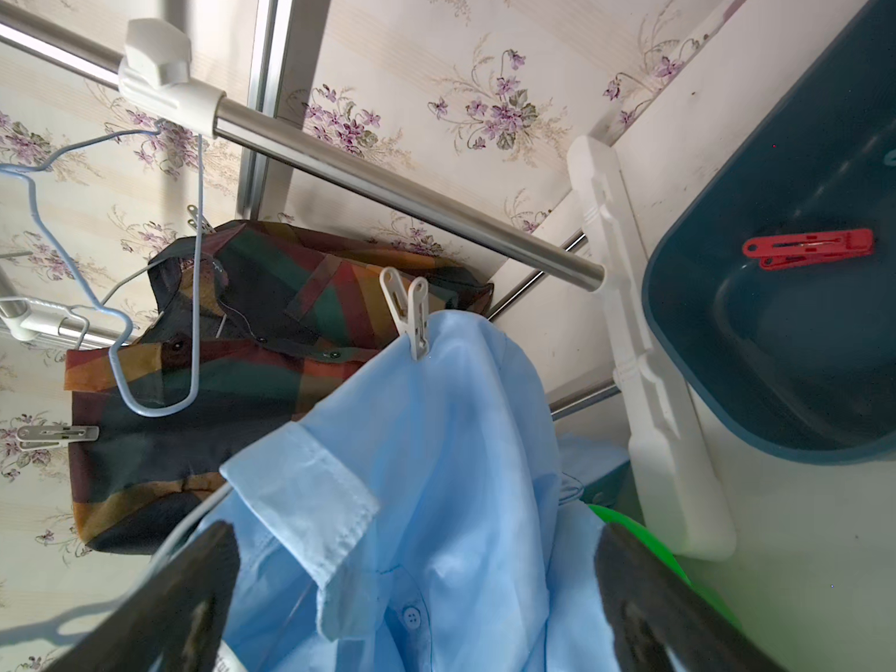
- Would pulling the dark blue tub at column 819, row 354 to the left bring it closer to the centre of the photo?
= yes
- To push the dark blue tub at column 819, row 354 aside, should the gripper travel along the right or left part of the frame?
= right
